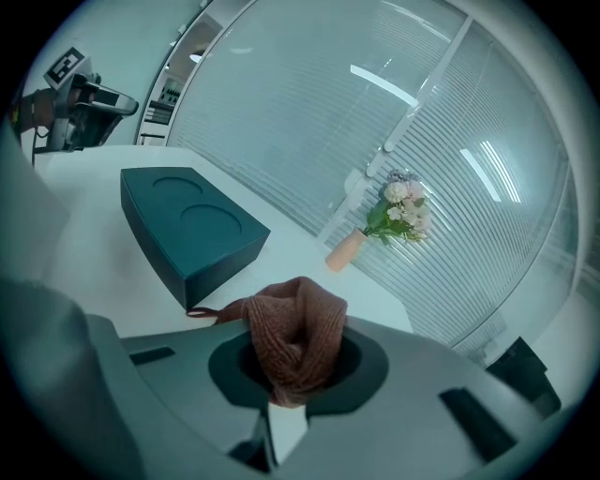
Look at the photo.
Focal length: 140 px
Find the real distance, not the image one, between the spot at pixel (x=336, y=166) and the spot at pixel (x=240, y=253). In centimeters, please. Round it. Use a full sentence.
As the crow flies, the spot at pixel (x=336, y=166) to the spot at pixel (x=240, y=253) is 39 cm.

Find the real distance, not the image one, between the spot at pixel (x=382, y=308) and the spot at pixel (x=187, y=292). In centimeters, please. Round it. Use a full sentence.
As the crow flies, the spot at pixel (x=382, y=308) to the spot at pixel (x=187, y=292) is 45 cm.

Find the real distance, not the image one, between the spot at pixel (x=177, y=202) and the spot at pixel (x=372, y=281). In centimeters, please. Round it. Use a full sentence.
As the crow flies, the spot at pixel (x=177, y=202) to the spot at pixel (x=372, y=281) is 55 cm.

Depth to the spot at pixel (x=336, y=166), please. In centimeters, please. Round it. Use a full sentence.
The camera sees the spot at pixel (x=336, y=166) at a depth of 41 cm.

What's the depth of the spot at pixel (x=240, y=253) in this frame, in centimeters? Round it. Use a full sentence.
The spot at pixel (x=240, y=253) lies at roughly 17 cm from the camera.

